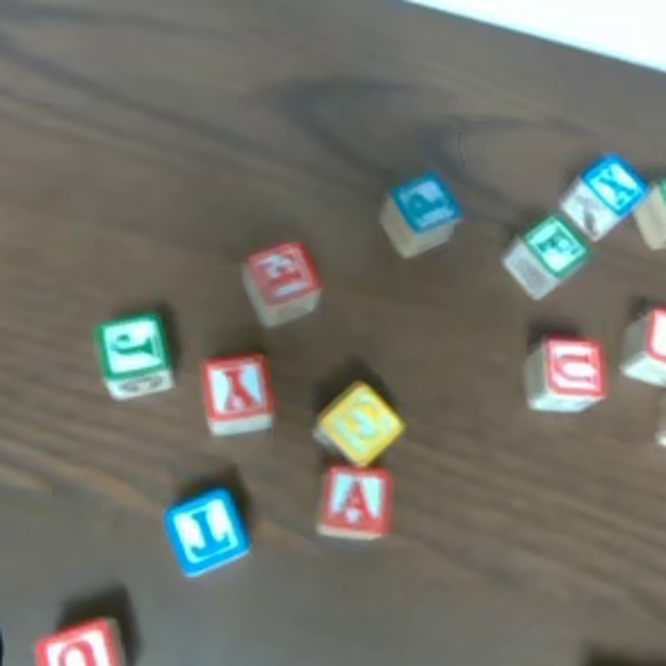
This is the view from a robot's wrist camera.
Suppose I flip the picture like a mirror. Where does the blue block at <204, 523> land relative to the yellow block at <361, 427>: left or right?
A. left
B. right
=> B
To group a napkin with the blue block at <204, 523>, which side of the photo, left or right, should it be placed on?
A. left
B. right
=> A
